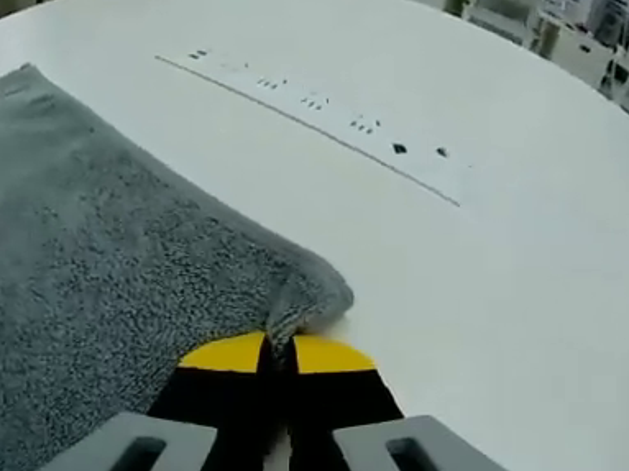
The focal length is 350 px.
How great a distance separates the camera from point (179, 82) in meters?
0.236

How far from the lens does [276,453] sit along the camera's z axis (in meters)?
0.102

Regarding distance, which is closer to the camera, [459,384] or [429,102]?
[459,384]

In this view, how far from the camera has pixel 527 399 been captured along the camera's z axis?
0.126m

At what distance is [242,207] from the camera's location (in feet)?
0.555

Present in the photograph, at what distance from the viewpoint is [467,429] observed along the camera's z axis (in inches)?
4.60

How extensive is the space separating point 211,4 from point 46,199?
0.398 metres

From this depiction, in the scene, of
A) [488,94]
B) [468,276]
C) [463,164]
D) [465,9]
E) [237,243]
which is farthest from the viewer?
[465,9]

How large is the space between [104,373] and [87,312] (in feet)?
0.086

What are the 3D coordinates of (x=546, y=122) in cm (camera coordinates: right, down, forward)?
(26.9, -11.3, 31.8)

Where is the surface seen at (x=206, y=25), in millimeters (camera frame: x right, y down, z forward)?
(-119, -237, 329)

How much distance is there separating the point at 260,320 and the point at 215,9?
0.430 metres

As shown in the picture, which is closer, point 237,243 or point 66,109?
point 237,243

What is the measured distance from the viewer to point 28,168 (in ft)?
0.480

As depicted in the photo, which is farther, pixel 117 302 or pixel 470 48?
pixel 470 48

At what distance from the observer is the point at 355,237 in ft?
0.558

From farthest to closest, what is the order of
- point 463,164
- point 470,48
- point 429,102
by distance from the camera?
1. point 470,48
2. point 429,102
3. point 463,164

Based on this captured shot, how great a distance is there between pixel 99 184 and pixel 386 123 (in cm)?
19.5

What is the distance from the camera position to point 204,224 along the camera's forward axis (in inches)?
5.80

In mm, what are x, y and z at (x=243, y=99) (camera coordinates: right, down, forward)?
(-50, -98, 233)

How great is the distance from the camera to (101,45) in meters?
0.271

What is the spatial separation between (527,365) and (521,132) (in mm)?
236

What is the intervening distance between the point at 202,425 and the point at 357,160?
175 mm
